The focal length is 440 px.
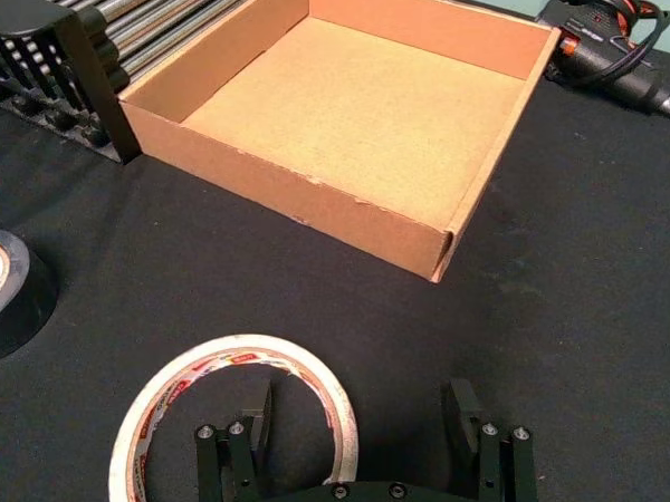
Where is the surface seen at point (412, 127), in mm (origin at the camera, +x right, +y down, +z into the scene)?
(50, -80, 285)

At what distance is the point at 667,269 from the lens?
0.720 feet

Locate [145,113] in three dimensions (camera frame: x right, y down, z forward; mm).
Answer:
(-102, -74, 239)

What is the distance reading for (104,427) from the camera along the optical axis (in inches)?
7.02

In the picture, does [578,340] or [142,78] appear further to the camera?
[142,78]

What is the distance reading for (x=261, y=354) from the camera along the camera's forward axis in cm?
19.4

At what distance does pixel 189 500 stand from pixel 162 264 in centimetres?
11.2

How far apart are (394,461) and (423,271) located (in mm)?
88

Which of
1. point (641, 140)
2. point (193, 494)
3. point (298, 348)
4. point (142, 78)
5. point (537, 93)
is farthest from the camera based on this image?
point (537, 93)

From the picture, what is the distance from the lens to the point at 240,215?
244mm

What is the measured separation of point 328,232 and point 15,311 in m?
0.146

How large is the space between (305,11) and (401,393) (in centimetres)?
31.8

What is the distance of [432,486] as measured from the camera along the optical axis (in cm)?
16.4

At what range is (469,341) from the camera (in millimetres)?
198

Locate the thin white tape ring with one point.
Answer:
(265,348)

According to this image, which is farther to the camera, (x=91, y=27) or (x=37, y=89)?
(x=37, y=89)

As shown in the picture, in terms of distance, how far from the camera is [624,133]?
28.2cm

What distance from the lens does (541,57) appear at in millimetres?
267
